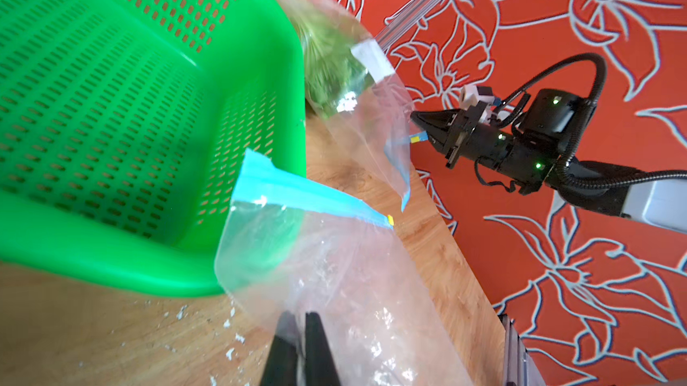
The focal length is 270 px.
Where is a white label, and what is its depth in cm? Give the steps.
Location: (368, 52)
Edge pixels: (361, 42), (383, 78)
Span in the image = sqrt((383 - 361)^2 + (78 - 42)^2) = 42 px
Actual span ≈ 6.0 cm
Distance from the camera = focal length * actual span / span in the image = 270 * 6.0 / 42 = 38.6 cm
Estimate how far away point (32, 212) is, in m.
0.070
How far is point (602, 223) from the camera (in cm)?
54.0
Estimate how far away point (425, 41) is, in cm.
73.1
